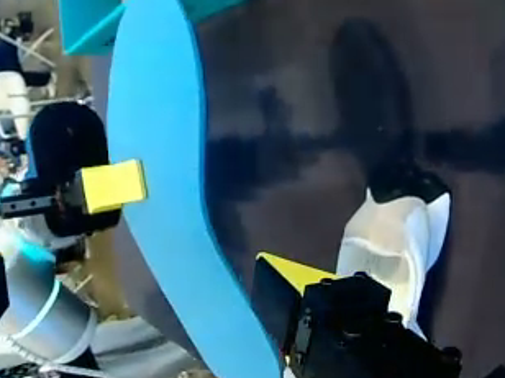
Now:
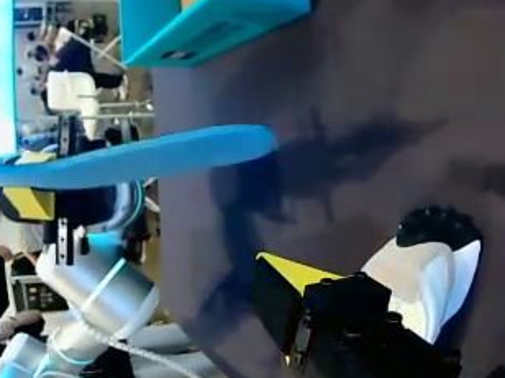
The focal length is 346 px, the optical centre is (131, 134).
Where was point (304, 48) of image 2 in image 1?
[254, 27]
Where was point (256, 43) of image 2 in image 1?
[203, 26]
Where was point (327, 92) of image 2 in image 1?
[280, 68]
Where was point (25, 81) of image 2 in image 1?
out of view
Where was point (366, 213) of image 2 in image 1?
[329, 180]
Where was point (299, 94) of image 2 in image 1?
[250, 72]
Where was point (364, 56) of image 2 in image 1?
[317, 32]
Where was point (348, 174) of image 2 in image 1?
[307, 144]
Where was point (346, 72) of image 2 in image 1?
[299, 48]
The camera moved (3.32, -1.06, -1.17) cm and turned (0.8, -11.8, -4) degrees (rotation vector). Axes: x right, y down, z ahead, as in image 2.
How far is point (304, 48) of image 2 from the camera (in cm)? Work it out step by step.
Match in image 1: (254, 27)
Lens distortion: too large to triangulate
Estimated depth ≈ 38.2 cm
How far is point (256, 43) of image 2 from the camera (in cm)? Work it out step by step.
Match in image 1: (203, 26)
Lens distortion: too large to triangulate
Estimated depth ≈ 47.7 cm
